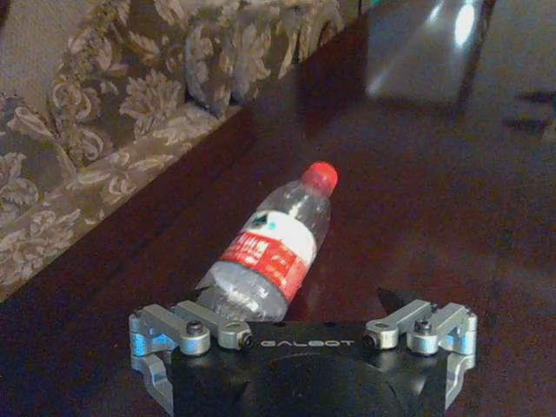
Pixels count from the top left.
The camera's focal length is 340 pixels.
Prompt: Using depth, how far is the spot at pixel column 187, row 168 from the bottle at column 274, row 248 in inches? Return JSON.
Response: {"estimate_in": 9.1}

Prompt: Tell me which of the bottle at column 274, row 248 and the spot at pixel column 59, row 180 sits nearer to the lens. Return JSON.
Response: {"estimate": "bottle at column 274, row 248"}

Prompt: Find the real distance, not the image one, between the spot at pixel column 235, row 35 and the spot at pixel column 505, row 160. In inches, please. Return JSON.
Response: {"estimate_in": 43.7}

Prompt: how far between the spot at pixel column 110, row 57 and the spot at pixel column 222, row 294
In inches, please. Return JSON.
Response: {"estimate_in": 50.5}

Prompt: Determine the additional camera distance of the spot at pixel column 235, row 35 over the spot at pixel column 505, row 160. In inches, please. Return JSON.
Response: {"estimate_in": 33.4}

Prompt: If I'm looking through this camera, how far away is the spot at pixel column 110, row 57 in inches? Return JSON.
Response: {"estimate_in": 47.8}

